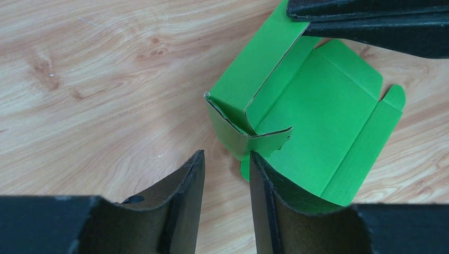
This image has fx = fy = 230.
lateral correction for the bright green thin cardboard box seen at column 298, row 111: 6.3 cm to the right
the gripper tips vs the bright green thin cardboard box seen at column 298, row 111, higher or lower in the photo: lower
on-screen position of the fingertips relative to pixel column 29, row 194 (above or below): above
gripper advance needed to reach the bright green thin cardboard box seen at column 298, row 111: 5.9 cm
